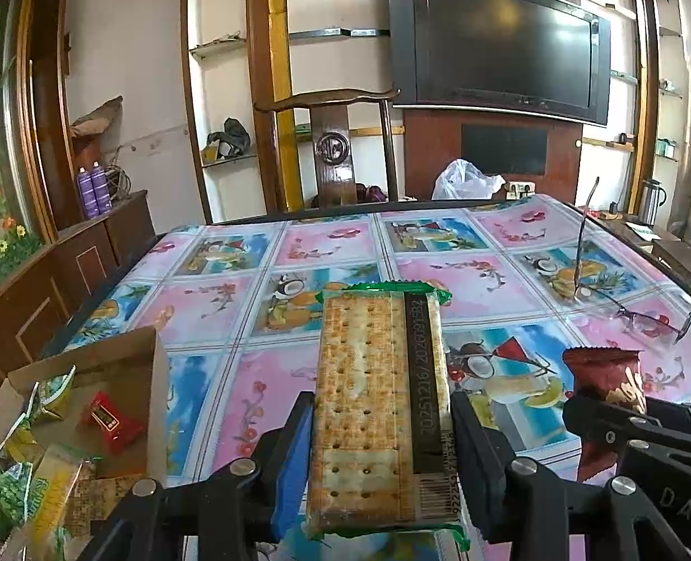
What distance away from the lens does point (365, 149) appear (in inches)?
59.36

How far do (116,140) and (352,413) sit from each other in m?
1.844

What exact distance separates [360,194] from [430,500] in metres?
1.436

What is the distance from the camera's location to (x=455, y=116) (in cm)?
142.5

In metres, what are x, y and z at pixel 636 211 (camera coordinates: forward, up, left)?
(1.643, 0.514, -1.890)

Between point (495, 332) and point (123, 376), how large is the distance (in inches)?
12.98

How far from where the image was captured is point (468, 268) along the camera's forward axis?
37.3cm

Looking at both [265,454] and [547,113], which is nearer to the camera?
[265,454]

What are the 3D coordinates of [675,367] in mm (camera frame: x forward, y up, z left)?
(185, -68, -279)

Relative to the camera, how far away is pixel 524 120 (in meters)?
1.442

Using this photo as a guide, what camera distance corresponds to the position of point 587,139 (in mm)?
1519

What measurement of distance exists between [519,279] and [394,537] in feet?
0.974

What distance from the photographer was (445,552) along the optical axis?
12.3cm

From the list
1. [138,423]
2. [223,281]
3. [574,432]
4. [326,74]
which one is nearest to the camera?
[574,432]

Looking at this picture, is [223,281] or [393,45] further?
[393,45]

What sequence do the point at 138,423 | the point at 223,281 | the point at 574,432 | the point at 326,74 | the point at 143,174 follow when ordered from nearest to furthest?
the point at 574,432
the point at 138,423
the point at 223,281
the point at 326,74
the point at 143,174

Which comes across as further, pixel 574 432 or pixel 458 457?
pixel 574 432

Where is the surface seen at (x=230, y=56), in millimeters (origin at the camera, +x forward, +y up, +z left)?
(1207, 975, 524)

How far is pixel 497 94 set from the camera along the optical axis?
1296mm

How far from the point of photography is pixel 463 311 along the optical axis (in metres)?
0.300

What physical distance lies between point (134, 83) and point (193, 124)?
1.754ft

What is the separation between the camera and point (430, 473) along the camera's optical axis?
87mm

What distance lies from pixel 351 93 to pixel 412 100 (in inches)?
17.99
